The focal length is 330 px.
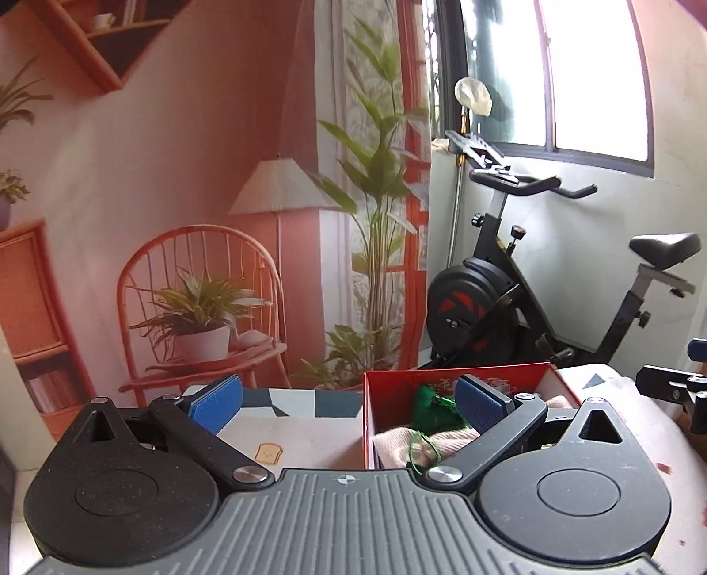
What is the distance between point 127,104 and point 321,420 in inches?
29.69

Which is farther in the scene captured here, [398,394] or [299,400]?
[299,400]

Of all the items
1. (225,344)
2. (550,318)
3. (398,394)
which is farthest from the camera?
(550,318)

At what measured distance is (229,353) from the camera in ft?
2.63

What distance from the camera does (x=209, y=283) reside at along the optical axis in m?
0.73

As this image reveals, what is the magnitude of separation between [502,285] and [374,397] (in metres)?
0.83

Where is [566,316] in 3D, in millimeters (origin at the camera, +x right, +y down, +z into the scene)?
(908, 73, 1150)

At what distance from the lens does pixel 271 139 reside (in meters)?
0.69

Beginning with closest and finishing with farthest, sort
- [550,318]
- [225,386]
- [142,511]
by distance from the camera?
[142,511], [225,386], [550,318]

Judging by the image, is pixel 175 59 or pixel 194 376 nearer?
pixel 175 59

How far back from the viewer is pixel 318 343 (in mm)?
945

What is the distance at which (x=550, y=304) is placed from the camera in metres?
1.22

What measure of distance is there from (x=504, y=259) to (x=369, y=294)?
53.0 centimetres

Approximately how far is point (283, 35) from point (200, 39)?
0.666ft

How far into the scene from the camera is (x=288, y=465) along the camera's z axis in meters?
0.46

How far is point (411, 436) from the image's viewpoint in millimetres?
403

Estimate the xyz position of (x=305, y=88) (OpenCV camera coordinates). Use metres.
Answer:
(-0.101, -0.512, 0.684)

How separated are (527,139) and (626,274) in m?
0.79

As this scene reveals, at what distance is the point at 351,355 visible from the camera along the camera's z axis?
1.01 metres

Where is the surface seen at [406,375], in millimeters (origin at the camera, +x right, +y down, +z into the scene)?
(88, 112, 476)

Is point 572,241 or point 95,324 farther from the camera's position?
point 572,241

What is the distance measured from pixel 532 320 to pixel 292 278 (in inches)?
32.56

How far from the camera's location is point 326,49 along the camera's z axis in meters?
0.67
